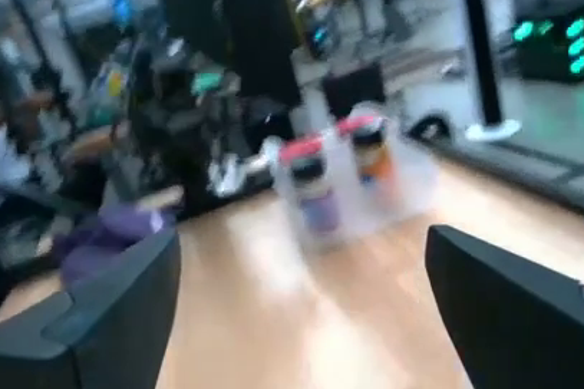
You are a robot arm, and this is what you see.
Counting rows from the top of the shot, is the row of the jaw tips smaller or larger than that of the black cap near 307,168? larger
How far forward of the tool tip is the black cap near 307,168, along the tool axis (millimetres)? about 416 mm
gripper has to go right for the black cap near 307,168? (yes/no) yes
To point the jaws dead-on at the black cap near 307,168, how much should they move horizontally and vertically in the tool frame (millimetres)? right by 46 mm, then down by 139 mm
